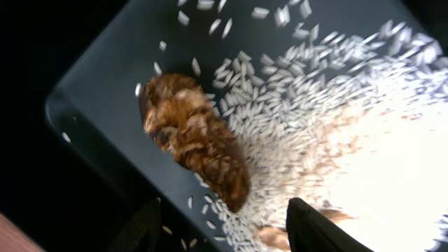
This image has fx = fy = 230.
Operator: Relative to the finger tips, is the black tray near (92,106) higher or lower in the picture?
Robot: higher
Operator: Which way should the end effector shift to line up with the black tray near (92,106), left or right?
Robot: left
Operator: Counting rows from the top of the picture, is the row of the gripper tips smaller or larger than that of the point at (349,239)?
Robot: smaller
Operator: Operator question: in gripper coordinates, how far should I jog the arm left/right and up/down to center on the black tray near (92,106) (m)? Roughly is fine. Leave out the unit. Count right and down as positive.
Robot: (-0.07, -0.03)
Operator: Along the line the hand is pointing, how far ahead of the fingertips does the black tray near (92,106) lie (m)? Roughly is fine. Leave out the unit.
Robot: 0.04
